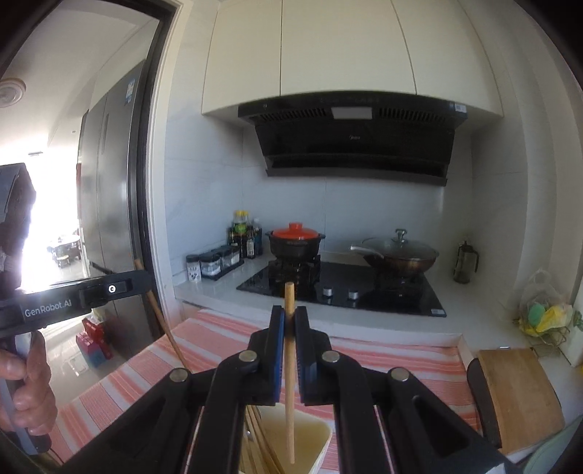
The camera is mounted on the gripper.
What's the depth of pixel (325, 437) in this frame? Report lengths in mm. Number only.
215
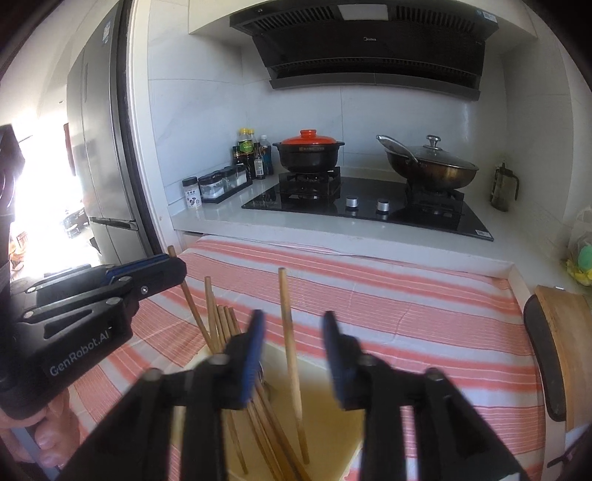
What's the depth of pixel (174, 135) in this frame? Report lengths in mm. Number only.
637
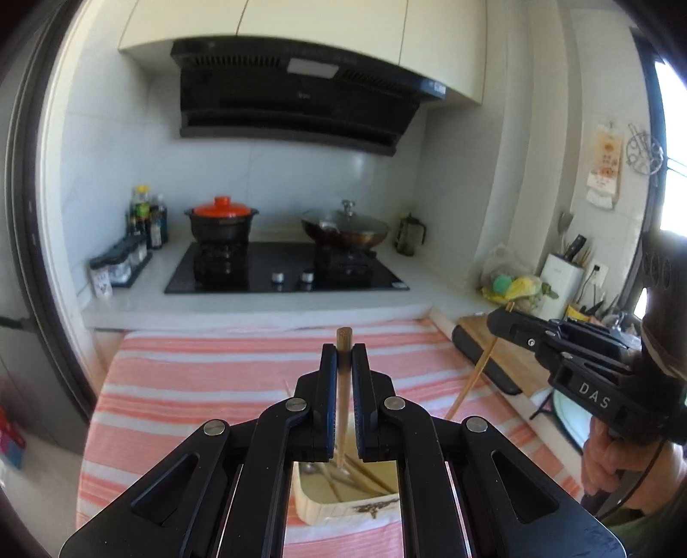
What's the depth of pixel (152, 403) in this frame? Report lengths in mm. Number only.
360
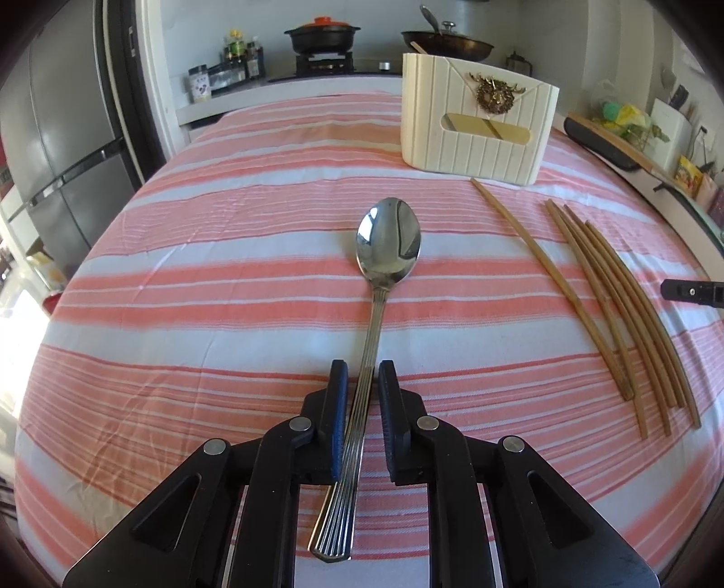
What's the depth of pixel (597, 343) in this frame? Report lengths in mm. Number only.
127
